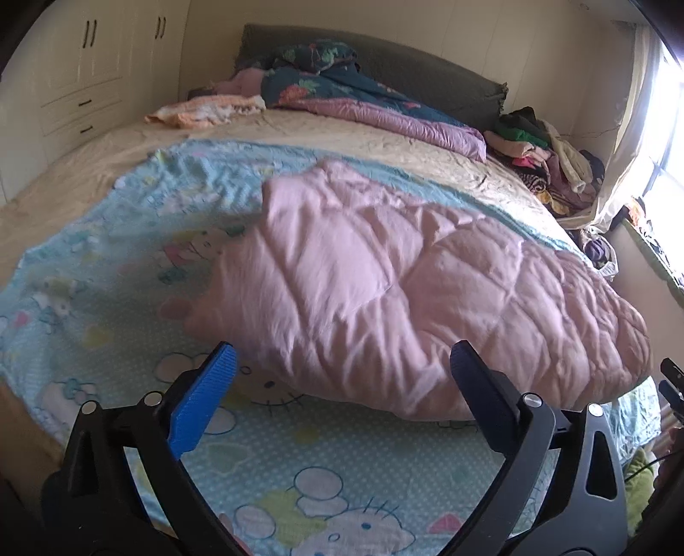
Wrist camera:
What is the true 3D distance from the surface at (x=187, y=442) to the surface at (x=234, y=253)?
1: 9.8 centimeters 2: 14.3 centimeters
1
Depth reading at the surface at (x=234, y=253)?
1: 29.4 centimeters 2: 13.4 centimeters
2
So which is further, the surface at (x=364, y=413) or the surface at (x=407, y=75)?
1: the surface at (x=407, y=75) 2: the surface at (x=364, y=413)
1
Is the surface at (x=166, y=349) in excess of 10 centimeters from the lens?
1: Yes 2: No
1
Distance from the surface at (x=407, y=75) to the surface at (x=353, y=96)?
1: 41.6 centimeters 2: 362.0 centimeters 3: 85.6 centimeters 4: 176.0 centimeters
3
The surface at (x=353, y=96) — depth?
1: 52.2 centimeters 2: 108.7 centimeters 3: 226.3 centimeters 4: 471.2 centimeters
2
For this image, determine the depth of the surface at (x=190, y=198).
1: 36.9 centimeters 2: 70.3 centimeters
1
Using depth, how far is the surface at (x=364, y=413) from the surface at (x=190, y=198)?
1: 39.7 centimeters 2: 64.1 centimeters 3: 103.6 centimeters
1
